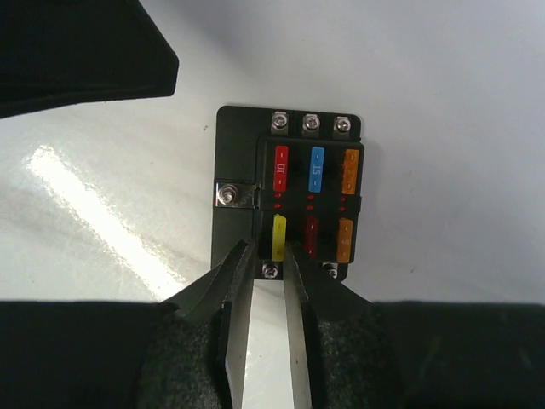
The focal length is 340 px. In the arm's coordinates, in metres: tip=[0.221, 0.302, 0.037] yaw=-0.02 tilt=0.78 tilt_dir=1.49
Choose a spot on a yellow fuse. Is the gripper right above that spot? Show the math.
Yellow fuse: pixel (278, 225)
Going straight down, the gripper lands at: (262, 246)
Offset right in the image ≈ 0.007 m
Offset up in the image ≈ 0.009 m
Image right, in the arm's axes = (cos(yaw), sin(yaw)) = (cos(-0.02), sin(-0.02)) = (1.000, -0.020)
Image up, in the arm's axes = (-sin(yaw), cos(yaw)) = (0.020, 1.000)
Move = offset right · image right + offset up · image up = 0.007 · (1.000, -0.020) + 0.009 · (0.020, 1.000) = (0.007, 0.009) m
Goal = tip + move = (0.221, 0.302) + (0.007, 0.009) = (0.228, 0.311) m
Distance to move = √(0.007² + 0.009²) = 0.011 m
Lined up (within 0.02 m)? 0.011 < 0.02, so yes
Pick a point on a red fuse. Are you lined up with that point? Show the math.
Red fuse: pixel (281, 158)
Going straight down, the gripper lands at: (262, 246)
Offset right in the image ≈ 0.008 m
Offset up in the image ≈ 0.039 m
Image right, in the arm's axes = (cos(yaw), sin(yaw)) = (cos(-0.02), sin(-0.02)) = (1.000, -0.020)
Image up, in the arm's axes = (-sin(yaw), cos(yaw)) = (0.020, 1.000)
Move = offset right · image right + offset up · image up = 0.008 · (1.000, -0.020) + 0.039 · (0.020, 1.000) = (0.009, 0.039) m
Goal = tip + move = (0.221, 0.302) + (0.009, 0.039) = (0.230, 0.341) m
Distance to move = √(0.009² + 0.039²) = 0.040 m
Lined up (within 0.02 m)? 0.040 ≥ 0.02, so no
